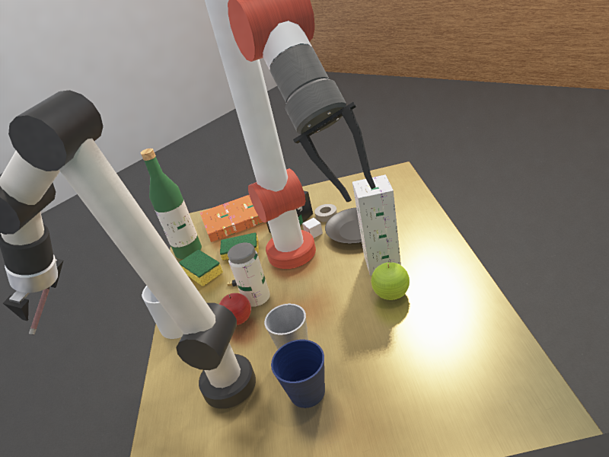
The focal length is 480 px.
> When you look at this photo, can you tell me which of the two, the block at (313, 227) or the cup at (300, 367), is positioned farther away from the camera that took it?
That's the block.
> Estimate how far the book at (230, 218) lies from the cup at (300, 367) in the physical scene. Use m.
Around 0.593 metres, point to point.
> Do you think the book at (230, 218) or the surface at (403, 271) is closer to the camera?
the surface at (403, 271)
